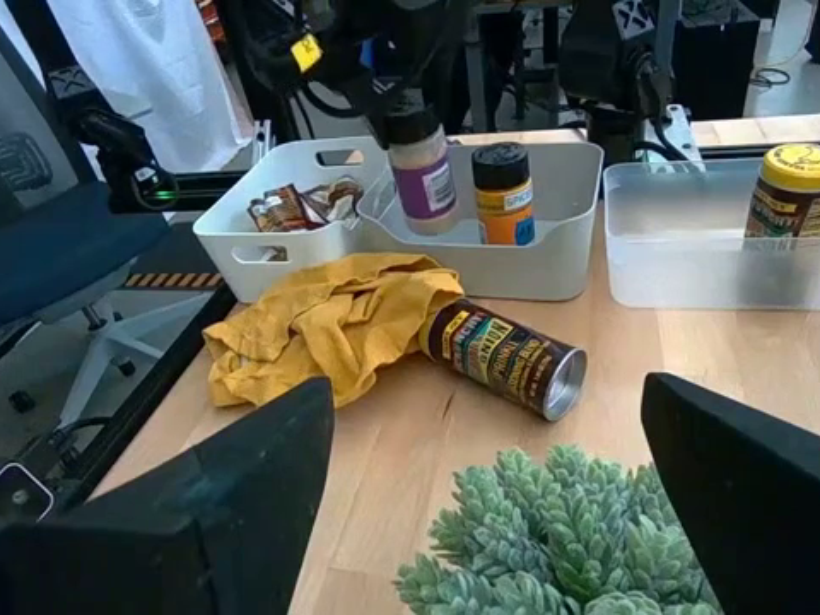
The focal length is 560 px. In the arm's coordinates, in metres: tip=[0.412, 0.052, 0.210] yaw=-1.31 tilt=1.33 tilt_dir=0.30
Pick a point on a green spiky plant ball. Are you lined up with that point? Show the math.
Green spiky plant ball: pixel (562, 544)
Spot straight below the gripper: (510, 599)
Error right in the image ≈ 0.016 m
Error up in the image ≈ 0.014 m
Image right, in the arm's axes = (cos(yaw), sin(yaw)) = (cos(-1.31), sin(-1.31)) = (0.258, -0.966)
Image up, in the arm's axes = (-sin(yaw), cos(yaw)) = (0.966, 0.258)
Move = error right × image right + error up × image up = 0.016 × (0.258, -0.966) + 0.014 × (0.966, 0.258) = (0.018, -0.012) m
Goal = tip + move = (0.412, 0.052) + (0.018, -0.012) = (0.430, 0.040) m
Length of the move = √(0.018² + (-0.012)²) = 0.022 m
Lined up (within 0.02 m)? 0.022 ≥ 0.02, so no
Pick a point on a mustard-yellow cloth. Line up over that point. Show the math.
Mustard-yellow cloth: pixel (330, 325)
Spot straight below the gripper: (510, 599)
Error right in the image ≈ -0.101 m
Error up in the image ≈ 0.225 m
Image right, in the arm's axes = (cos(yaw), sin(yaw)) = (cos(-1.31), sin(-1.31)) = (0.258, -0.966)
Image up, in the arm's axes = (-sin(yaw), cos(yaw)) = (0.966, 0.258)
Move = error right × image right + error up × image up = -0.101 × (0.258, -0.966) + 0.225 × (0.966, 0.258) = (0.191, 0.156) m
Goal = tip + move = (0.412, 0.052) + (0.191, 0.156) = (0.603, 0.208) m
Length of the move = √(0.191² + 0.156²) = 0.247 m
Lined up before the move (within 0.02 m)? 0.247 ≥ 0.02, so no
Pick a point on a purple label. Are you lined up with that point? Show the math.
Purple label: pixel (426, 185)
Spot straight below the gripper: (510, 599)
Error right in the image ≈ -0.030 m
Error up in the image ≈ 0.326 m
Image right, in the arm's axes = (cos(yaw), sin(yaw)) = (cos(-1.31), sin(-1.31)) = (0.258, -0.966)
Image up, in the arm's axes = (-sin(yaw), cos(yaw)) = (0.966, 0.258)
Move = error right × image right + error up × image up = -0.030 × (0.258, -0.966) + 0.326 × (0.966, 0.258) = (0.307, 0.113) m
Goal = tip + move = (0.412, 0.052) + (0.307, 0.113) = (0.719, 0.165) m
Length of the move = √(0.307² + 0.113²) = 0.327 m
Lined up (within 0.02 m)? 0.327 ≥ 0.02, so no
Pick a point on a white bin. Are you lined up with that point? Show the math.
White bin: pixel (684, 263)
Spot straight below the gripper: (510, 599)
Error right in the image ≈ 0.149 m
Error up in the image ≈ 0.268 m
Image right, in the arm's axes = (cos(yaw), sin(yaw)) = (cos(-1.31), sin(-1.31)) = (0.258, -0.966)
Image up, in the arm's axes = (-sin(yaw), cos(yaw)) = (0.966, 0.258)
Move = error right × image right + error up × image up = 0.149 × (0.258, -0.966) + 0.268 × (0.966, 0.258) = (0.297, -0.075) m
Goal = tip + move = (0.412, 0.052) + (0.297, -0.075) = (0.709, -0.023) m
Length of the move = √(0.297² + (-0.075)²) = 0.306 m
Lined up (within 0.02 m)? 0.306 ≥ 0.02, so no
